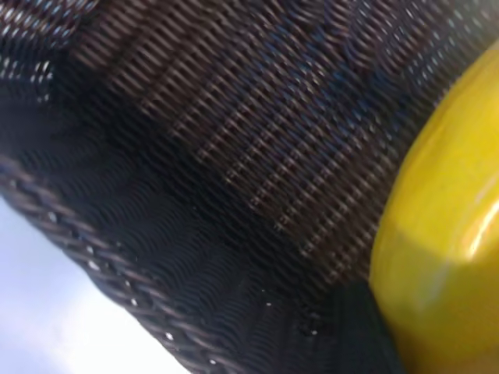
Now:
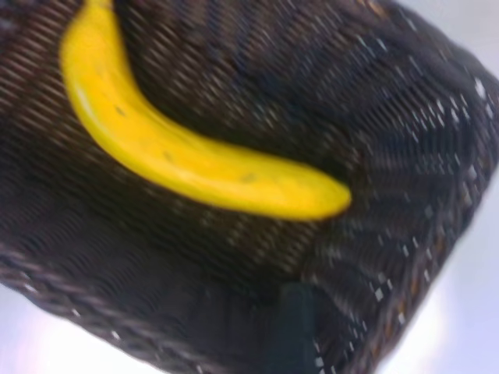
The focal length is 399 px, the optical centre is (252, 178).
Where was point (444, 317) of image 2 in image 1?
out of view
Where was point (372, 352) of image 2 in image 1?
out of view
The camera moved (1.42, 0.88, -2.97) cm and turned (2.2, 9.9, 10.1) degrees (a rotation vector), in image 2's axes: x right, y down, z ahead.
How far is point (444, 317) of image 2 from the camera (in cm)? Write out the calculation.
Same point in image 1: out of view, so can't triangulate
Depth by eye ≈ 33.1 cm
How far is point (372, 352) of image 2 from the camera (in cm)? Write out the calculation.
Same point in image 1: out of view, so can't triangulate
Depth by eye ≈ 21.3 cm
